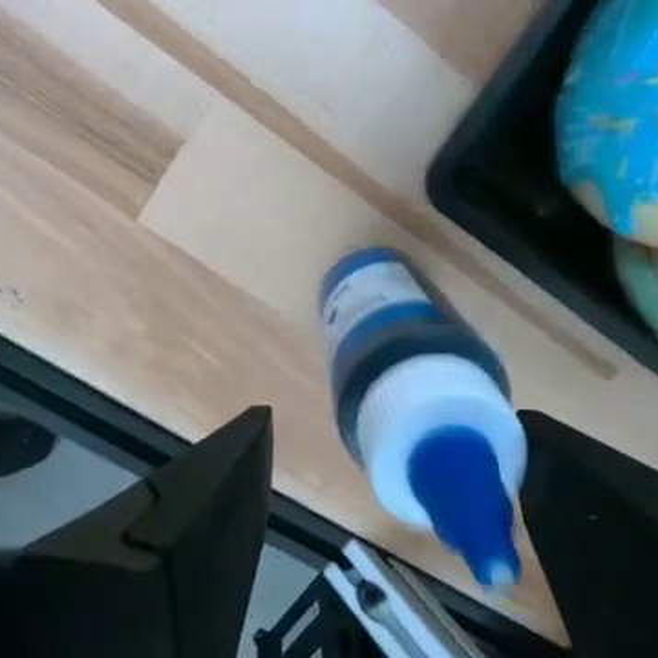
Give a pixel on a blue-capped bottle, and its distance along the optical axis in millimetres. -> (415, 412), 96 mm
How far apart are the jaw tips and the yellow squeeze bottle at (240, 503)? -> Not in frame
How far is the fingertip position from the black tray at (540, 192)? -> 99 mm
